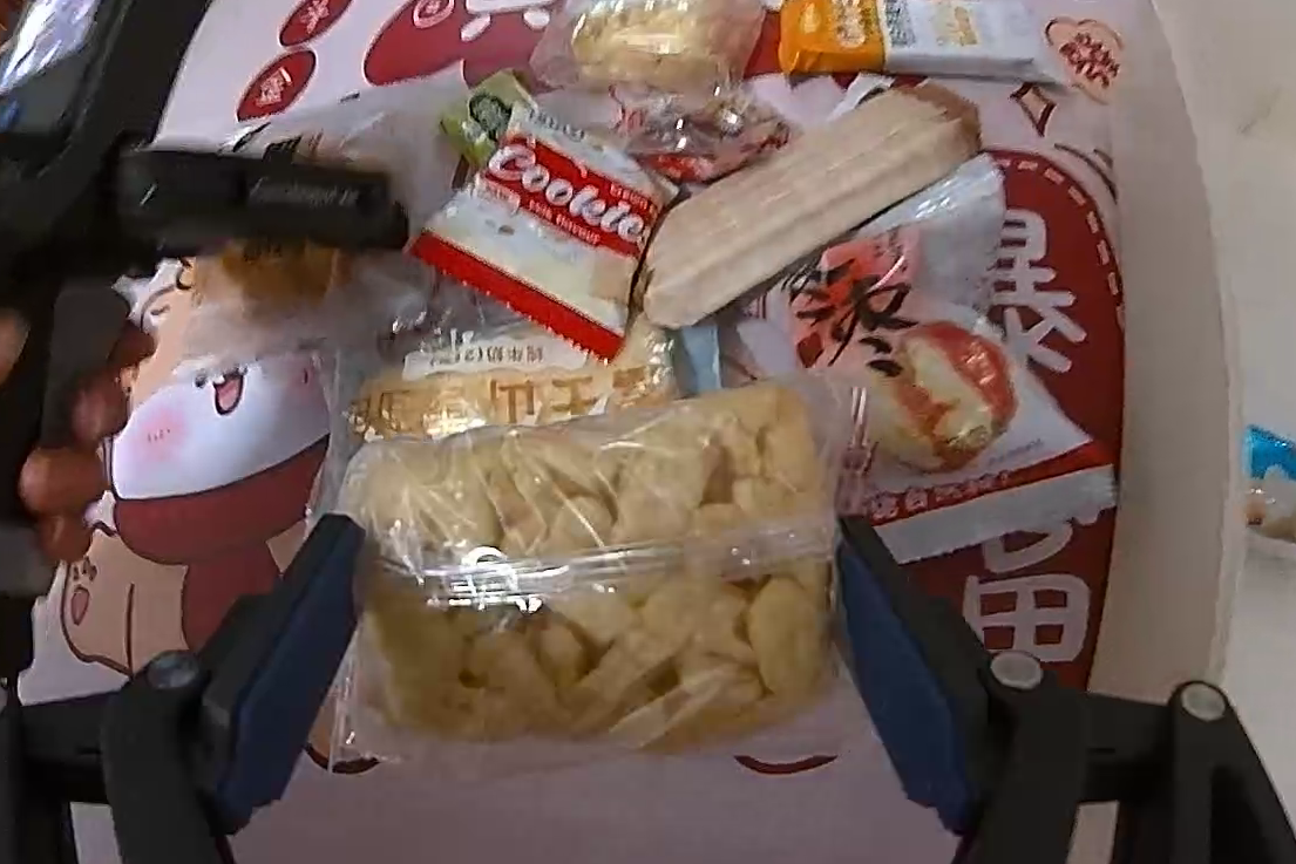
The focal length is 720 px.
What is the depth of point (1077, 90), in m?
0.247
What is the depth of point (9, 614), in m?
0.123
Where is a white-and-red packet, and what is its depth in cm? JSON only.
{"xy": [554, 225], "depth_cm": 22.1}
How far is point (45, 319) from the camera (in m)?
0.123
